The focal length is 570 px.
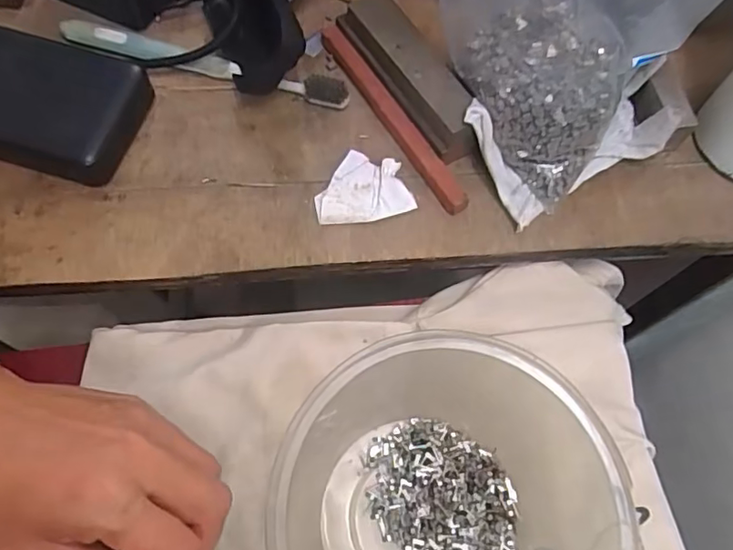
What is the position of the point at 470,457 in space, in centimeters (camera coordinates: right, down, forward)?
(5.4, 9.5, 29.5)

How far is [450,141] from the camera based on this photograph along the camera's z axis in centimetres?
31.3

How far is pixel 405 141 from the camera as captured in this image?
33.1 centimetres

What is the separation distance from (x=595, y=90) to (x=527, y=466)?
0.679 ft

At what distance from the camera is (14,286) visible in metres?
0.292

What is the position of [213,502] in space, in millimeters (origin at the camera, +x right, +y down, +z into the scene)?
(-65, 97, 241)

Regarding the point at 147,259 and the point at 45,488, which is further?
the point at 147,259

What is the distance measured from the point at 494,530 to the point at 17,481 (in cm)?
21.3

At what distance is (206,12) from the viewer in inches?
14.81

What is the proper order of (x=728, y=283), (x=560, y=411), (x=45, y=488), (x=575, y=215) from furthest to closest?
1. (x=728, y=283)
2. (x=575, y=215)
3. (x=560, y=411)
4. (x=45, y=488)

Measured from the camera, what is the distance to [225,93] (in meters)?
0.345

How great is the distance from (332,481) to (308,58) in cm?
25.5

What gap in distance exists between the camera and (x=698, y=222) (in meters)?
0.321

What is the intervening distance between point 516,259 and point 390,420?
11.4cm

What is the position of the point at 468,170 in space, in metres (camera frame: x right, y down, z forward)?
(0.060, -0.061, 0.332)

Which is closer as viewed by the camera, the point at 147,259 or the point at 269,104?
the point at 147,259

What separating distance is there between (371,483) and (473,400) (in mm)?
68

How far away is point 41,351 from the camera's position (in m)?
0.314

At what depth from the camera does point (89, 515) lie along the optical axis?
20.5cm

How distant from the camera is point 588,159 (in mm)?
323

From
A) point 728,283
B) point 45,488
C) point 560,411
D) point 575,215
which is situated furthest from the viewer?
point 728,283

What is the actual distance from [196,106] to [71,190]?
87mm
